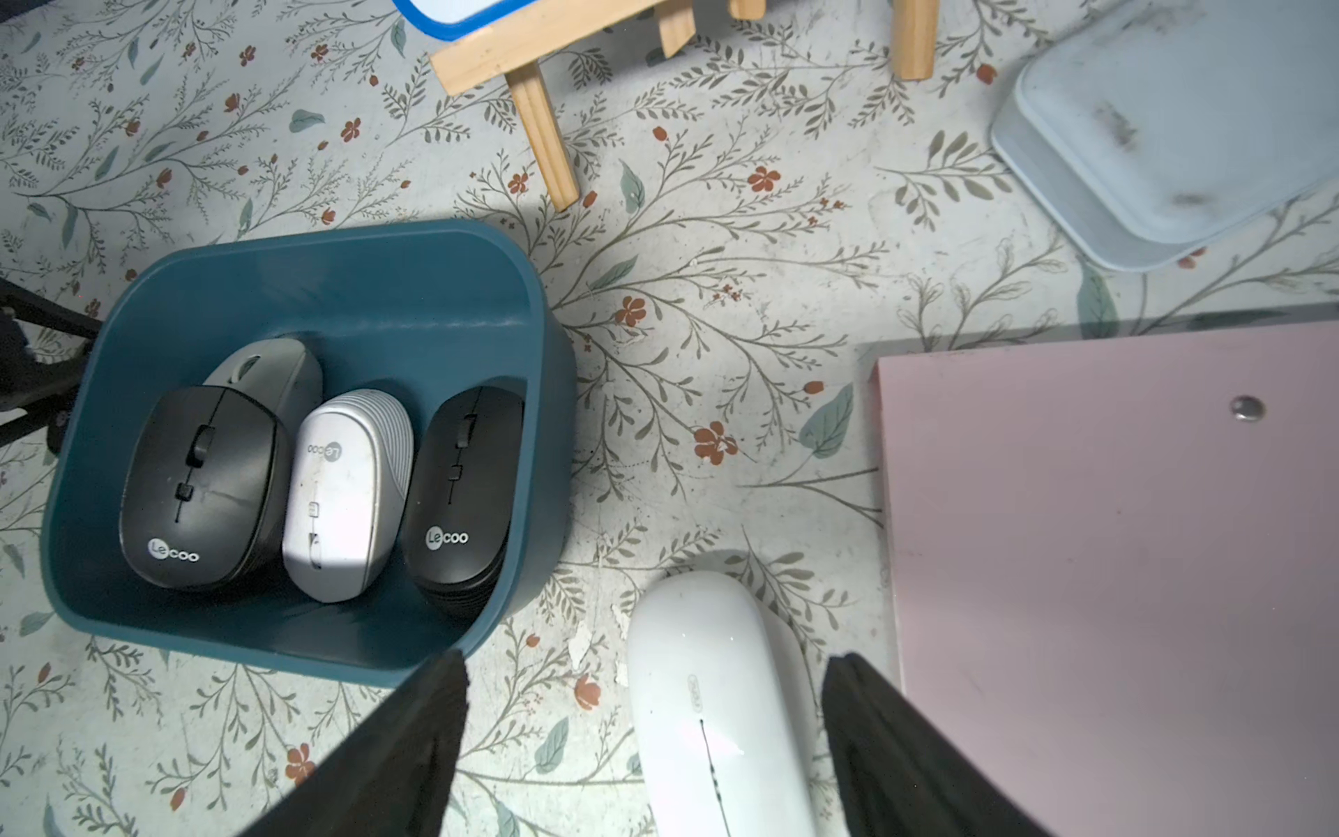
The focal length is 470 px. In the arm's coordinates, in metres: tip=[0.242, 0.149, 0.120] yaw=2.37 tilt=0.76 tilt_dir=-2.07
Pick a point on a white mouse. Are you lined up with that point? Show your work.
White mouse: at (722, 704)
Spot straight below the gripper: (710, 617)
Offset right in the picture ≈ 0.005 m
Offset up in the picture ≈ -0.026 m
Picture right, in the arm's axes = (cos(yaw), sin(yaw)) = (cos(2.37), sin(2.37)) = (-0.717, 0.697)
Picture up, in the arm's axes = (-sin(yaw), cos(yaw)) = (-0.697, -0.717)
Move = offset right × picture right + offset up × picture up = 0.005 × (-0.717, 0.697) + (-0.026) × (-0.697, -0.717) = (0.015, 0.022) m
Goal = tip + move = (0.242, 0.149) + (0.015, 0.022) = (0.257, 0.171) m
Distance to move = √(0.015² + 0.022²) = 0.027 m
Lined up (within 0.02 m)? 0.027 ≥ 0.02, so no
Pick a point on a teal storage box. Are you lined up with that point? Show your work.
Teal storage box: at (415, 306)
Spot straight below the gripper: (710, 617)
Offset right in the picture ≈ -0.158 m
Offset up in the picture ≈ 0.141 m
Picture right, in the arm's axes = (cos(yaw), sin(yaw)) = (cos(2.37), sin(2.37)) = (-0.717, 0.697)
Picture up, in the arm's axes = (-sin(yaw), cos(yaw)) = (-0.697, -0.717)
Move = offset right × picture right + offset up × picture up = -0.158 × (-0.717, 0.697) + 0.141 × (-0.697, -0.717) = (0.015, -0.211) m
Goal = tip + move = (0.242, 0.149) + (0.015, -0.211) = (0.257, -0.062) m
Distance to move = √(0.015² + (-0.211)²) = 0.212 m
Lined up (within 0.02 m)? 0.212 ≥ 0.02, so no
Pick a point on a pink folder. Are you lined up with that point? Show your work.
Pink folder: at (1113, 527)
Spot straight below the gripper: (710, 617)
Offset right in the picture ≈ 0.138 m
Offset up in the picture ≈ 0.031 m
Picture right, in the arm's axes = (cos(yaw), sin(yaw)) = (cos(2.37), sin(2.37)) = (-0.717, 0.697)
Picture up, in the arm's axes = (-sin(yaw), cos(yaw)) = (-0.697, -0.717)
Move = offset right × picture right + offset up × picture up = 0.138 × (-0.717, 0.697) + 0.031 × (-0.697, -0.717) = (-0.121, 0.074) m
Goal = tip + move = (0.242, 0.149) + (-0.121, 0.074) = (0.121, 0.223) m
Distance to move = √((-0.121)² + 0.074²) = 0.142 m
Lined up (within 0.02 m)? 0.142 ≥ 0.02, so no
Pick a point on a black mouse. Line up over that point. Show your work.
Black mouse: at (462, 483)
Spot straight below the gripper: (710, 617)
Offset right in the picture ≈ -0.105 m
Offset up in the picture ≈ 0.048 m
Picture right, in the arm's axes = (cos(yaw), sin(yaw)) = (cos(2.37), sin(2.37)) = (-0.717, 0.697)
Picture up, in the arm's axes = (-sin(yaw), cos(yaw)) = (-0.697, -0.717)
Move = offset right × picture right + offset up × picture up = -0.105 × (-0.717, 0.697) + 0.048 × (-0.697, -0.717) = (0.042, -0.108) m
Goal = tip + move = (0.242, 0.149) + (0.042, -0.108) = (0.284, 0.041) m
Distance to move = √(0.042² + (-0.108)²) = 0.116 m
Lined up before moving (within 0.02 m)? 0.116 ≥ 0.02, so no
